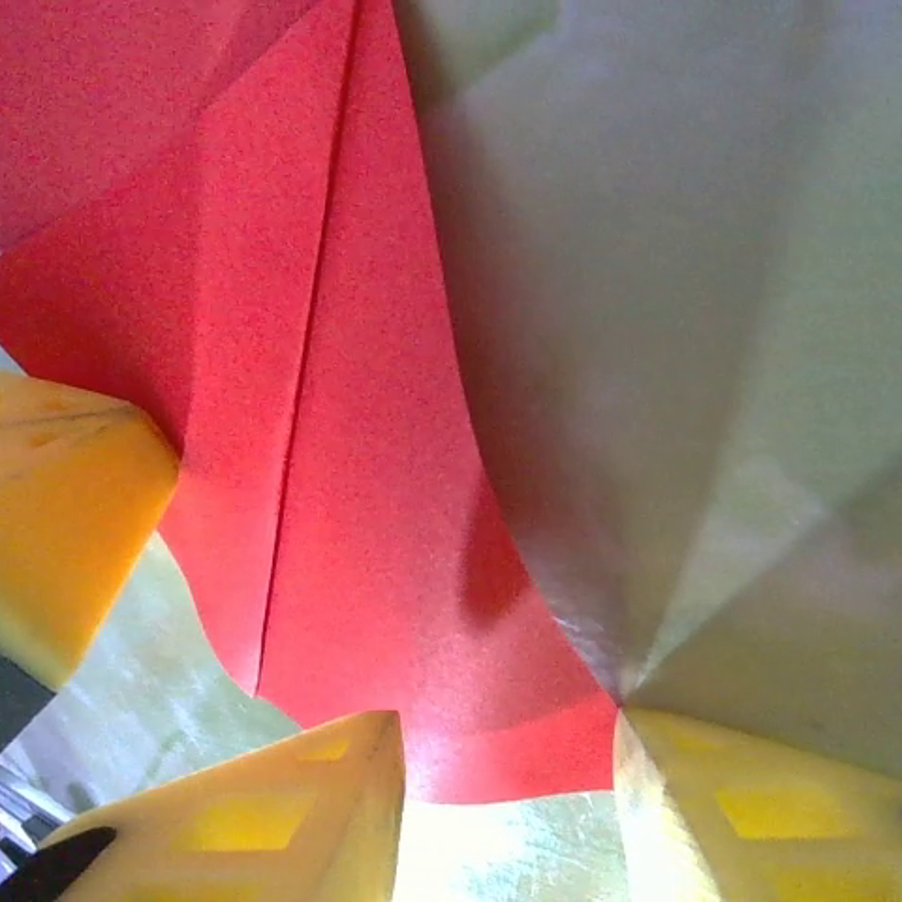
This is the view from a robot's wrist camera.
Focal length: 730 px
(1) up or down in the picture so the gripper points at the red paper @ (250, 290)
Reply in plain English.
Solution: Shift up, then it points at the red paper @ (250, 290).
(2) Estimate the left/right move needed to align the gripper with the red paper @ (250, 290). [cm] Reply in plain English.
Solution: Around 3.2 cm left.
(3) The red paper @ (250, 290): how far in front of the fingers, along the direction the hand points in cm? Reply in plain English.
Solution: Estimated 2.2 cm.
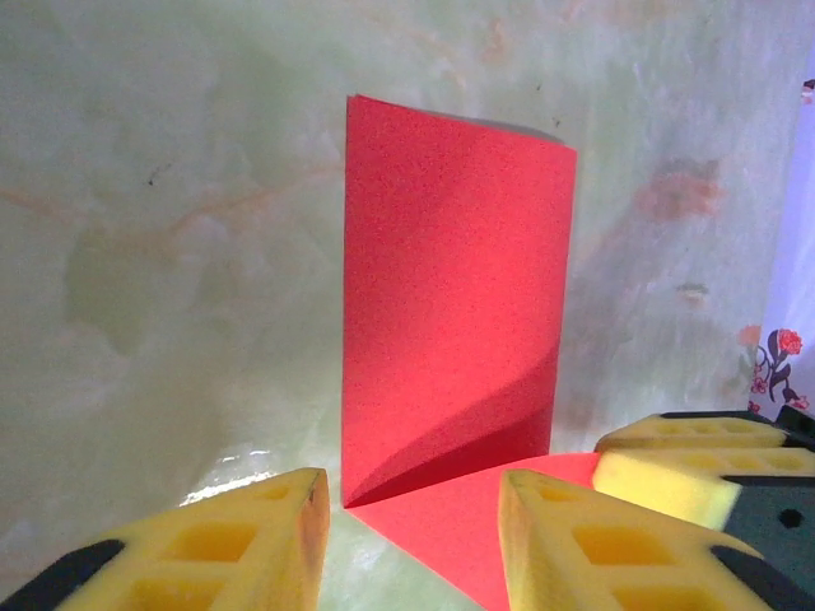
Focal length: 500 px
(4) up or down in the picture so the gripper points at the paper @ (460, 204)
Reply in plain English.
Solution: Shift up, then it points at the paper @ (460, 204).
(5) Estimate the left/right move needed to align the gripper with the paper @ (460, 204). [cm] Reply in plain English.
Solution: Around 1.2 cm right.
(6) The paper @ (460, 204): how far in front of the fingers, along the direction the hand points in cm? Reply in plain English.
Solution: Estimated 6.9 cm.
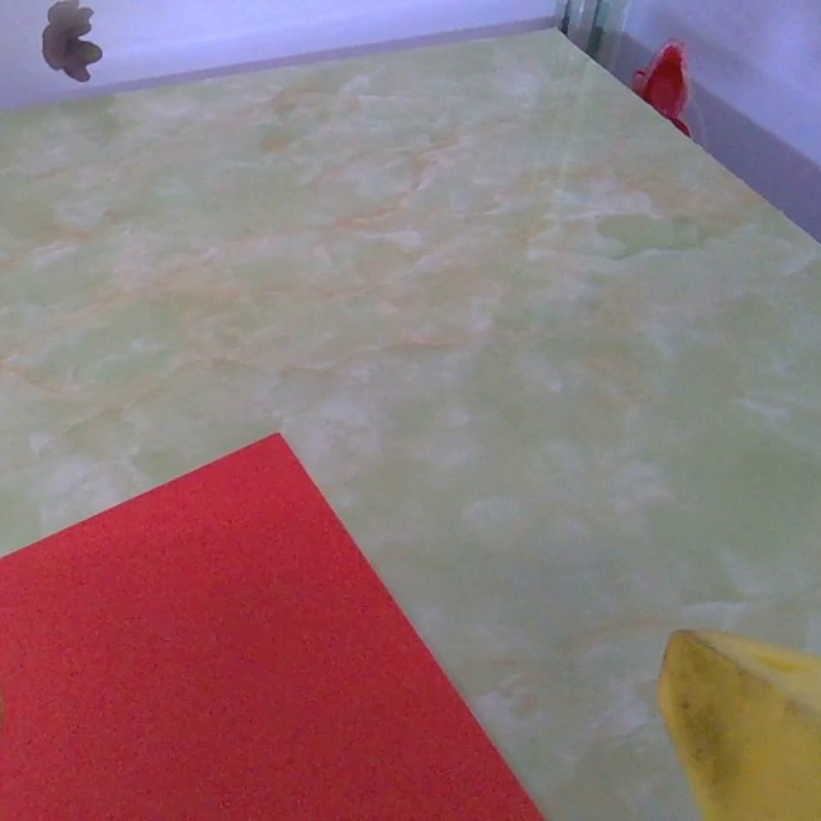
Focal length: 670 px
(7) Estimate the left/right move needed to align the gripper with the red sheet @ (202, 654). [cm] Reply in plain English.
Solution: Around 2.9 cm left.
(8) The red sheet: how far in front of the fingers, along the direction the hand points in cm? Reply in plain English.
Solution: Estimated 5.4 cm.
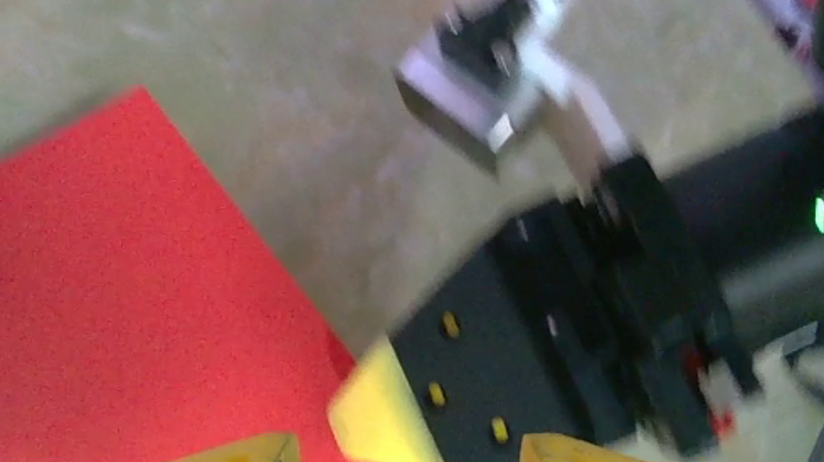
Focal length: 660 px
(9) Estimate the left/right move needed to align the gripper with the red paper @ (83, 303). [cm] Reply in plain English.
Solution: Around 10.2 cm left.
(10) The red paper: how far in front of the fingers, along the direction the hand points in cm? Reply in plain English.
Solution: Estimated 9.4 cm.
